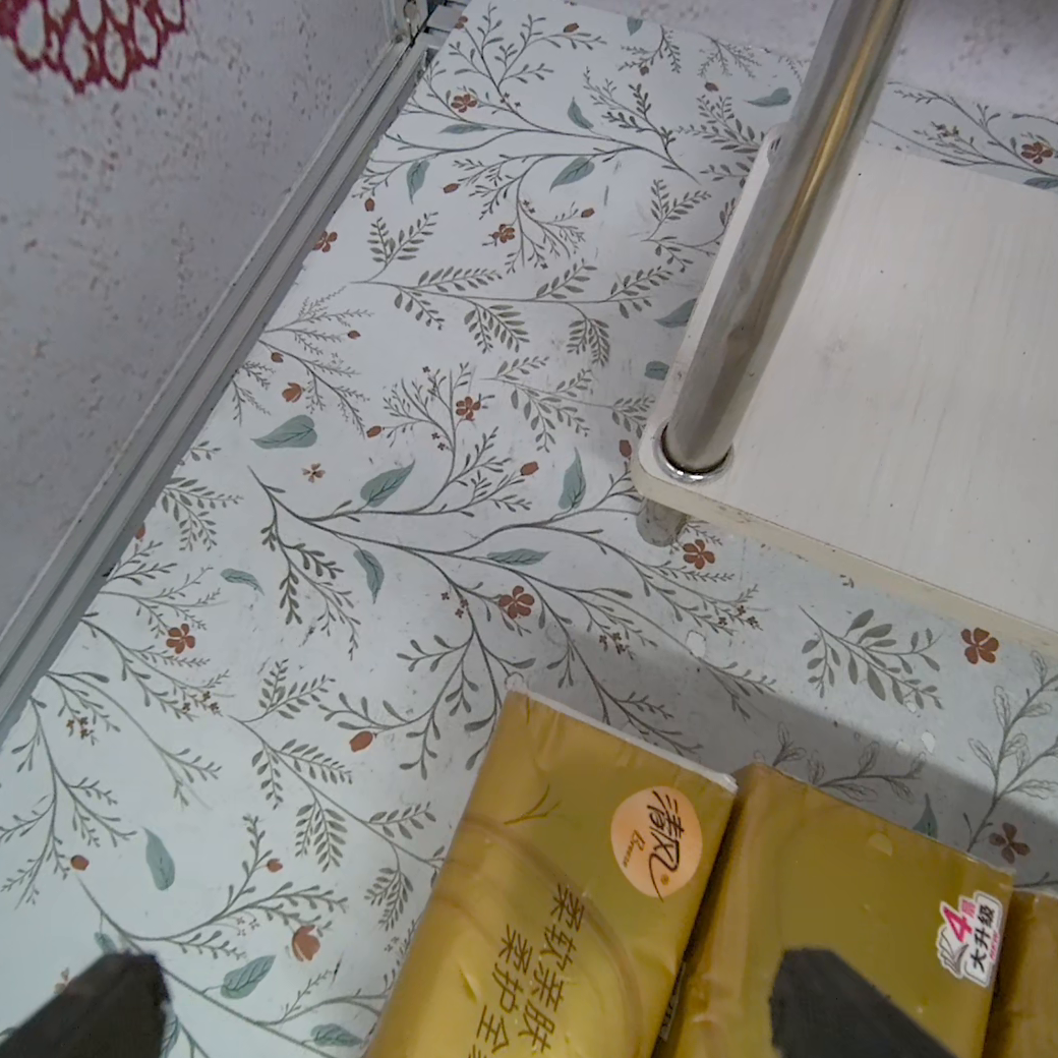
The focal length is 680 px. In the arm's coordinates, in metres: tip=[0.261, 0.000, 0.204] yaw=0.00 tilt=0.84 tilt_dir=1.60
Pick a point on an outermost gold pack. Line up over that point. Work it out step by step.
Outermost gold pack: pixel (561, 907)
Spot straight below the gripper: (502, 930)
Offset right in the picture ≈ 0.017 m
Offset up in the picture ≈ 0.006 m
Picture right, in the arm's axes = (cos(yaw), sin(yaw)) = (cos(0.00), sin(0.00)) = (1.000, 0.000)
Picture up, in the arm's axes = (-sin(yaw), cos(yaw)) = (0.000, 1.000)
Move = offset right * picture right + offset up * picture up = 0.017 * (1.000, 0.000) + 0.006 * (0.000, 1.000) = (0.017, 0.006) m
Target = tip + move = (0.261, 0.000) + (0.017, 0.006) = (0.278, 0.006) m
Distance to move = sqrt(0.017^2 + 0.006^2) = 0.018 m
Lined up before the move (within 0.02 m)? 0.018 < 0.02, so yes
